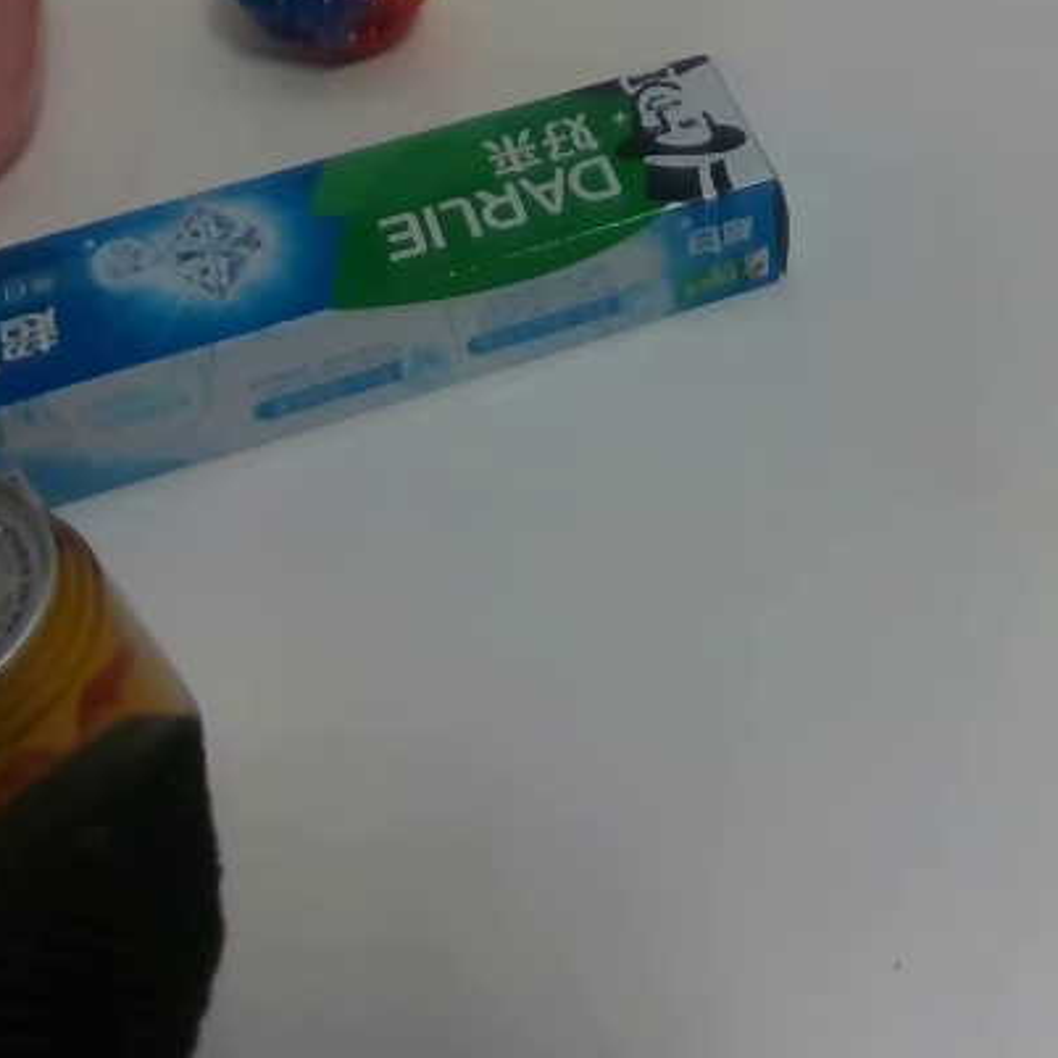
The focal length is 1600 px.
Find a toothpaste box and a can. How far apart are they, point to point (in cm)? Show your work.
Toothpaste box: pixel (151, 340), depth ≈ 41.5 cm
Can: pixel (27, 656), depth ≈ 31.7 cm
Difference across the image ≈ 6.8 cm
Depth difference = 41.5 − 31.7 = 9.8 cm
Straight-line distance = √(difference across the image² + depth difference²) = √(6.8² + 9.8²) = 11.9 cm
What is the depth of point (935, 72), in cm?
53.3
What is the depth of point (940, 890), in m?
0.37
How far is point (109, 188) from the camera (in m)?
0.51
